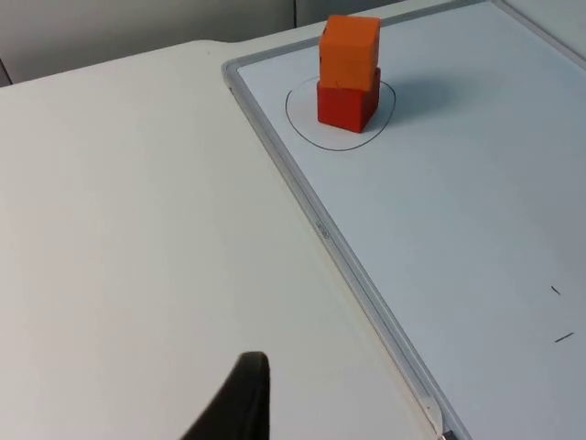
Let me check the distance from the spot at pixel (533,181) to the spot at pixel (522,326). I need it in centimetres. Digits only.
16.5

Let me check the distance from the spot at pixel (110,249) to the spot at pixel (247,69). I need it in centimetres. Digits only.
29.5

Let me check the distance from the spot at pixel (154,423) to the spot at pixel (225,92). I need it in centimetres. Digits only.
39.9

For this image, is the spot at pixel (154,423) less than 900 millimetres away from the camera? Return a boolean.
true

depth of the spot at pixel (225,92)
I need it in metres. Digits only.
0.665

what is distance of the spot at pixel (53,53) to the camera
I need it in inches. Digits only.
29.4

